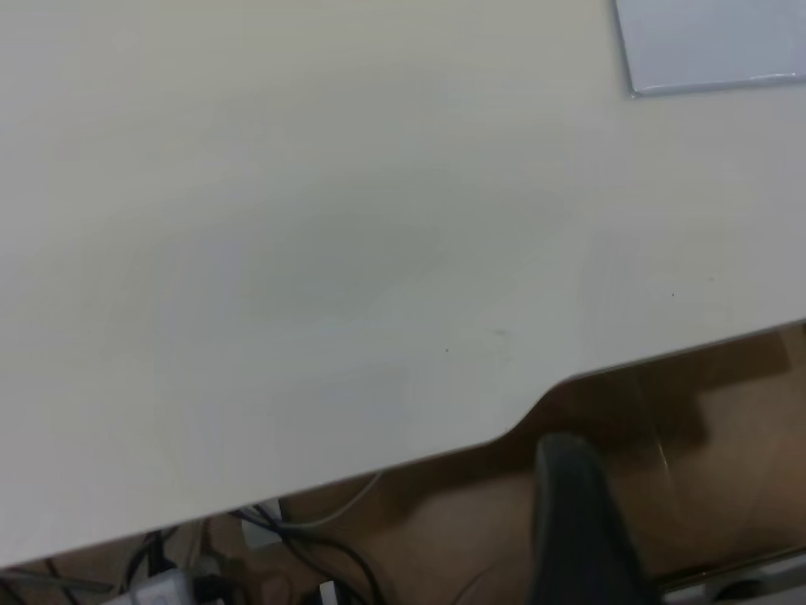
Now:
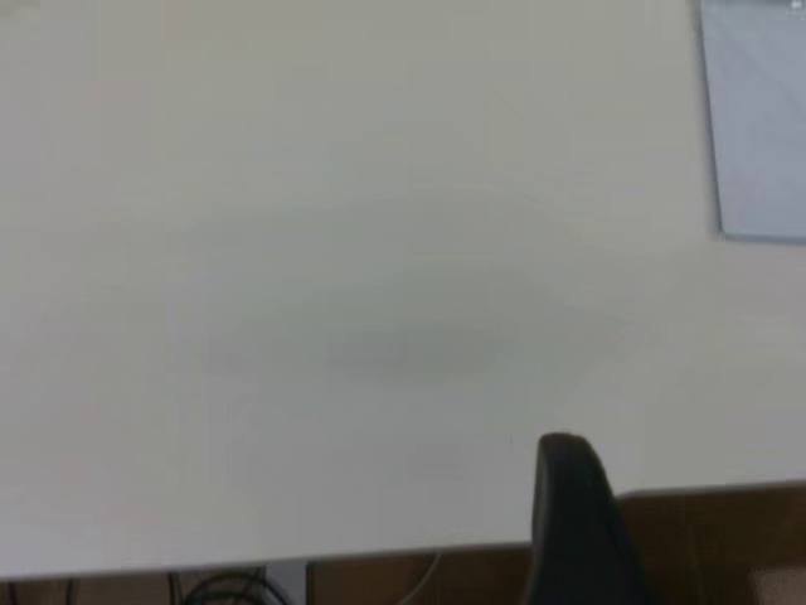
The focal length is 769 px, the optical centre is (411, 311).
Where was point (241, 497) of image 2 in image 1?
[175, 454]
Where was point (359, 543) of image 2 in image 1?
[306, 478]
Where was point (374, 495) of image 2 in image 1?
[314, 428]
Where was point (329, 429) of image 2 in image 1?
[255, 368]
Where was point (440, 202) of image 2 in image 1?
[331, 101]
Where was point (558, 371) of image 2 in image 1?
[482, 267]
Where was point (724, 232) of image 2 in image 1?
[634, 92]
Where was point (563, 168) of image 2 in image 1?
[458, 42]
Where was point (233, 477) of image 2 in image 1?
[163, 435]
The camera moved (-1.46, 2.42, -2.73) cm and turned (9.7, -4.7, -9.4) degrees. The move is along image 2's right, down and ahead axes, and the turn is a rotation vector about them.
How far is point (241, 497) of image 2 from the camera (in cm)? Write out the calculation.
Match in image 1: (175, 454)
Lens distortion: small
With the camera's turn undone = (175, 454) rotated by (-9.7, 4.7, 9.4) degrees = (203, 552)
Disparity in y = 552 - 497 = 55 px
Pixels from centre = 552 - 311 = 241 px
Depth = (focal length * move down - pixels from centre * move ahead) / disparity = (769 * 2.42 - 241 * (-2.73)) / 55 = (1860.98 - (-657.93)) / 55 = 2518.91 / 55 = 45.8 cm
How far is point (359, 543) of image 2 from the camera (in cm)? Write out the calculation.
Match in image 1: (306, 478)
Lens distortion: small
With the camera's turn undone = (306, 478) rotated by (-9.7, 4.7, 9.4) degrees = (328, 603)
Disparity in y = 603 - 543 = 60 px
Pixels from centre = 603 - 311 = 292 px
Depth = (focal length * move down - pixels from centre * move ahead) / disparity = (769 * 2.42 - 292 * (-2.73)) / 60 = (1860.98 - (-797.16)) / 60 = 2658.14 / 60 = 44.3 cm
